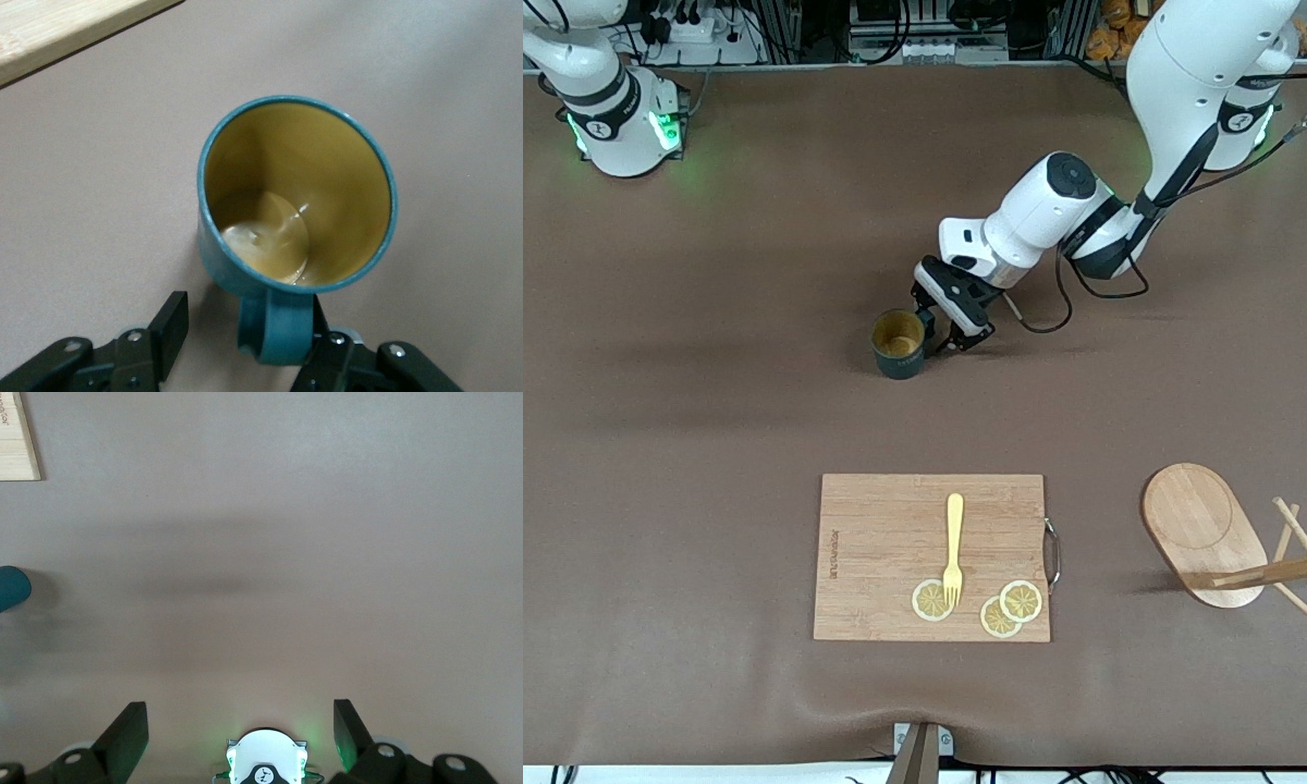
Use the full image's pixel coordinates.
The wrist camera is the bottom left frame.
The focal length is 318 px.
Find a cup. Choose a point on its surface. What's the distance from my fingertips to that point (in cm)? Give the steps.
Where the fingertips would meet: at (242, 704), depth ≈ 16.4 cm
Cup: at (13, 588), depth ≈ 57.5 cm
Ahead = object depth − fingertip depth = 57.5 − 16.4 = 41.1 cm
Right of the fingertips ≈ -44.9 cm
Down from the fingertips ≈ -6.1 cm
Straight-line distance = √(ahead² + right² + down²) = √(41.1² + (-44.9)² + (-6.1)²) = 61.2 cm
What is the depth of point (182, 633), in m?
0.643
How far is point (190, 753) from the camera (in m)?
0.756
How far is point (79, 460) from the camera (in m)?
0.536
